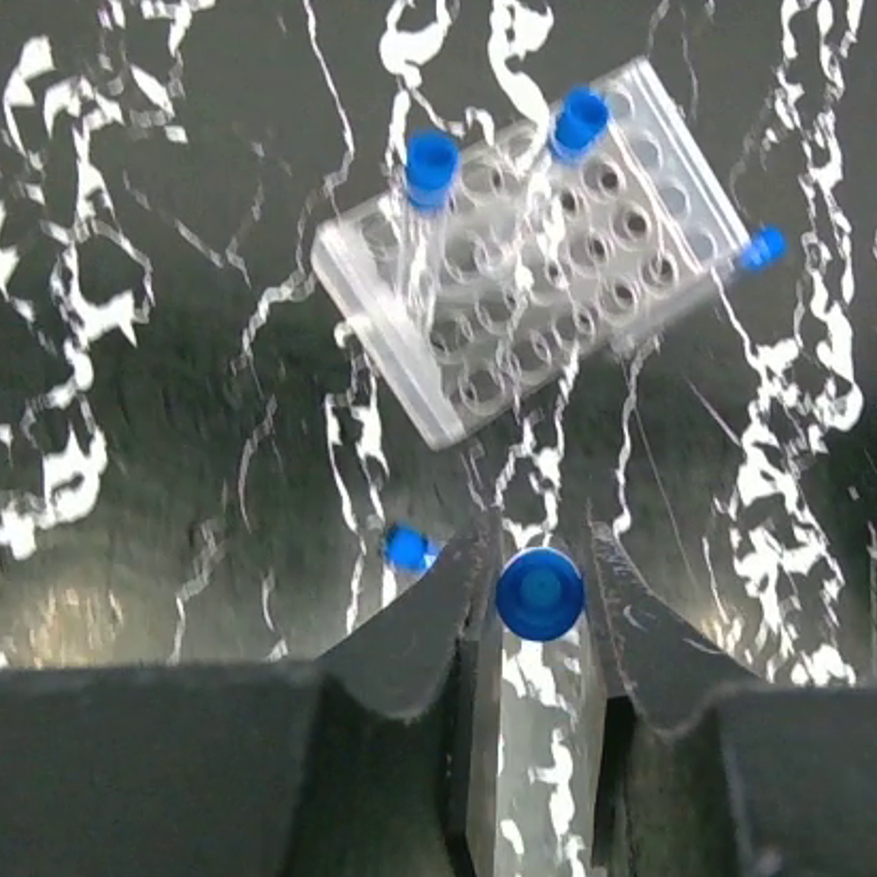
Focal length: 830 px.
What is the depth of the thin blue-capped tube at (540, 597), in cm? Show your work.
Real size ≈ 1.4 cm
Endpoints: (540, 548), (540, 641)
Size in pixels = 641 - 548 = 93 px
Depth = focal length × real size / size in pixels = 830 × 1.4 / 93 = 12.5 cm
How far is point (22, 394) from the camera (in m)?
0.251
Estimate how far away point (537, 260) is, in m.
0.306
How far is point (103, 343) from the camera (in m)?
0.259
